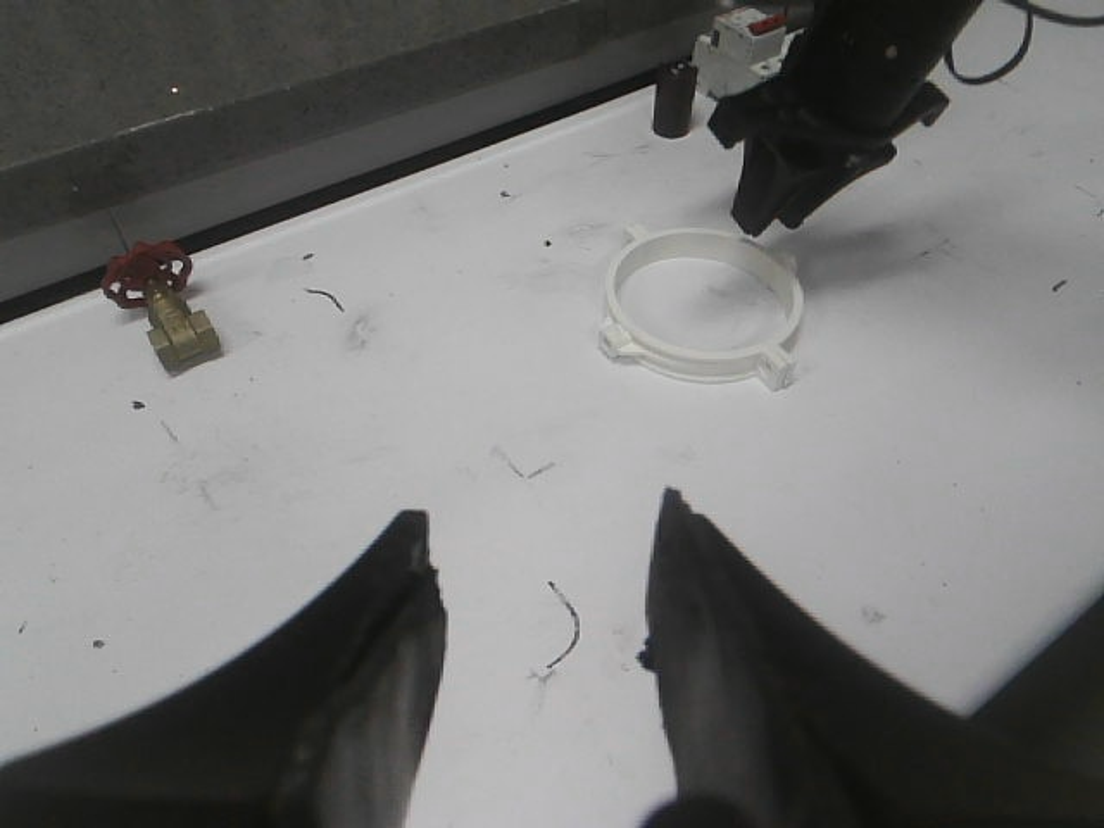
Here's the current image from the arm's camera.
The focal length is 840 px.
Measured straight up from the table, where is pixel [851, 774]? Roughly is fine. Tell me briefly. It's 29 cm up.
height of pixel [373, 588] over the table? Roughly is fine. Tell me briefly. It's 27 cm up.
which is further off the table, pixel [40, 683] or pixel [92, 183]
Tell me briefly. Pixel [92, 183] is higher.
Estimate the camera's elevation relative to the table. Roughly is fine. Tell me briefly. The camera is at 36 cm.
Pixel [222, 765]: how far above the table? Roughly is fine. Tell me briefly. Its height is 30 cm.
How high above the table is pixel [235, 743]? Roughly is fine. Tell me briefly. It's 29 cm up.
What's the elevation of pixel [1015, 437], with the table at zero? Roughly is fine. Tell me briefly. It's 0 cm up.
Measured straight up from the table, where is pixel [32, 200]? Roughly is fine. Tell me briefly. Its height is 7 cm.
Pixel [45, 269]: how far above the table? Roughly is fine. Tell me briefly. Its height is 2 cm.
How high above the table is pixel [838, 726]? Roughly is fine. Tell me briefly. Its height is 29 cm.
